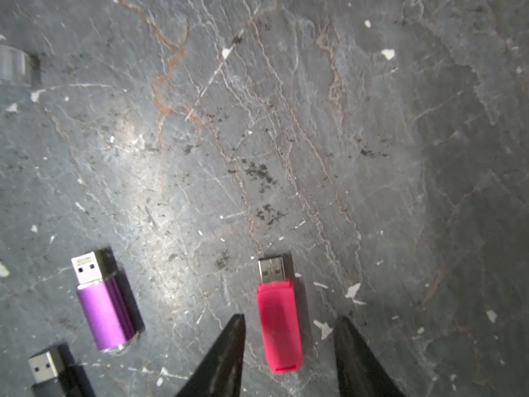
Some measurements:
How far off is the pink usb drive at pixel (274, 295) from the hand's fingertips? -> Roughly 17 millimetres.
